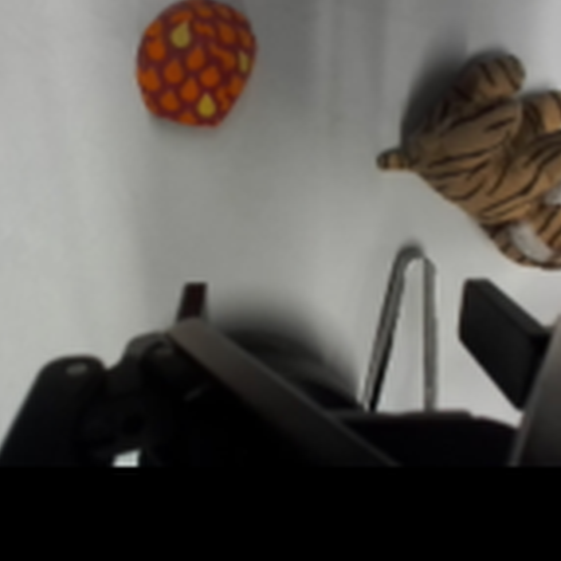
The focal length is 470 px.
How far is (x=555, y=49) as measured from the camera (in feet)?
1.014

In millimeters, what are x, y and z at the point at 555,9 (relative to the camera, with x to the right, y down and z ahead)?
(174, -172, 298)

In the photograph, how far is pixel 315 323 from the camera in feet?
1.240

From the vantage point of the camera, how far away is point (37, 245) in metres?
0.327

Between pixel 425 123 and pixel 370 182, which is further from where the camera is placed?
pixel 370 182

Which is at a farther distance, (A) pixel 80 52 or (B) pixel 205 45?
(A) pixel 80 52

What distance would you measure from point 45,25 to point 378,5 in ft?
0.684

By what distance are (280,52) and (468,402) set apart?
0.320 metres

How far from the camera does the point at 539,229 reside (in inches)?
12.08

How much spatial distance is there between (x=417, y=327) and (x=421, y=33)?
0.708 feet

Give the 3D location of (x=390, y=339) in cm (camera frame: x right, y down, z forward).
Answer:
(8.5, 4.5, 38.7)

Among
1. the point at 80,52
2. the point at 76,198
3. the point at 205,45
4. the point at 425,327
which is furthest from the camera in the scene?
the point at 425,327

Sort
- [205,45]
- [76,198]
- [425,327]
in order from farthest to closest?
[425,327] > [76,198] > [205,45]

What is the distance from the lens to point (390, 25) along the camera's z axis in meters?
0.291

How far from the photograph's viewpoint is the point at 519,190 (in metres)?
0.283

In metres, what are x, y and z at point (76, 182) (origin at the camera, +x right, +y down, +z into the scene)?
(-0.140, -0.067, 0.311)

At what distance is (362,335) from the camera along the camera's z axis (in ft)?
1.270

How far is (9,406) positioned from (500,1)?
46.1cm

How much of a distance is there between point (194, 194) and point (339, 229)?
108 mm

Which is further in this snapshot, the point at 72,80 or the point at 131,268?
the point at 131,268

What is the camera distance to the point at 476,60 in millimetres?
306

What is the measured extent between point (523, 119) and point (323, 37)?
131mm

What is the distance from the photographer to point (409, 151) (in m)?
0.308
